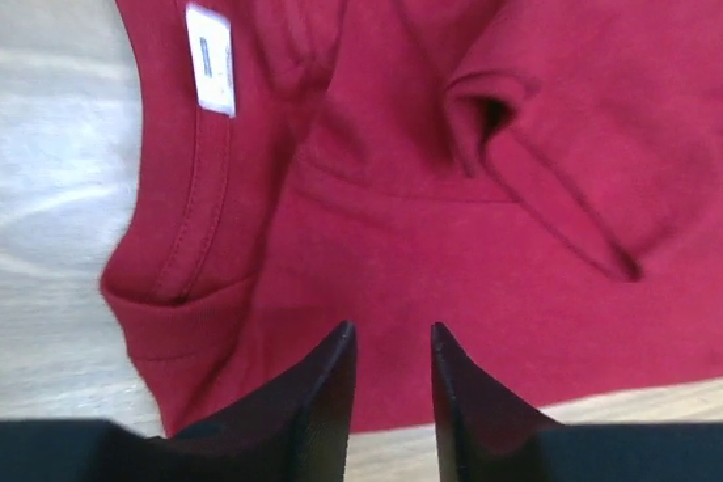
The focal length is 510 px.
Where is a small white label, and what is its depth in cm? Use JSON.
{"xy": [208, 29], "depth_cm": 15.0}
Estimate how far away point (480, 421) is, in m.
0.08
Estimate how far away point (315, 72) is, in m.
0.16
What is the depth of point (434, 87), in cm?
17.7
